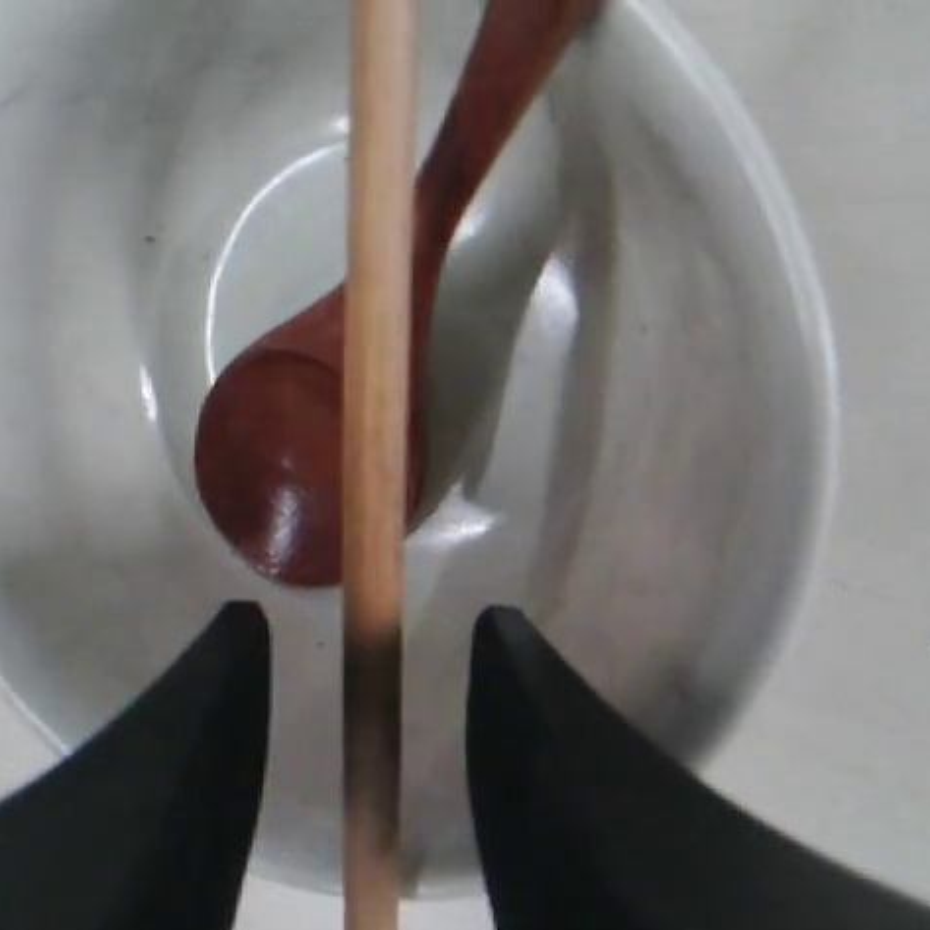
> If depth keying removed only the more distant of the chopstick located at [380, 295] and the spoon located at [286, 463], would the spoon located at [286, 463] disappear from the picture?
yes
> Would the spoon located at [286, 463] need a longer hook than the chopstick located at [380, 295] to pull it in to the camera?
yes
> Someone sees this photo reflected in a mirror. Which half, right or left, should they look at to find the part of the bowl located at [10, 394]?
right
